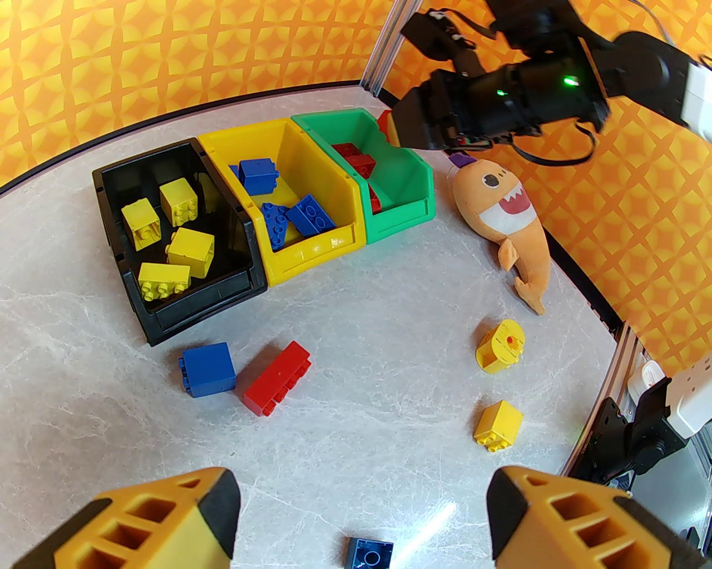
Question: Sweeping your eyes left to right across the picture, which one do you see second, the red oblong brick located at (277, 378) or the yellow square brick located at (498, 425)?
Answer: the yellow square brick

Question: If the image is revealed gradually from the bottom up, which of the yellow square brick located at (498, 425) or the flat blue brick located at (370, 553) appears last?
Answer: the yellow square brick

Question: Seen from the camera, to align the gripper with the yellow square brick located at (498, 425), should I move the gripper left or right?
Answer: right

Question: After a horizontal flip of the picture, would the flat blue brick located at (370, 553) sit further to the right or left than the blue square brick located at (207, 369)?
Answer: left

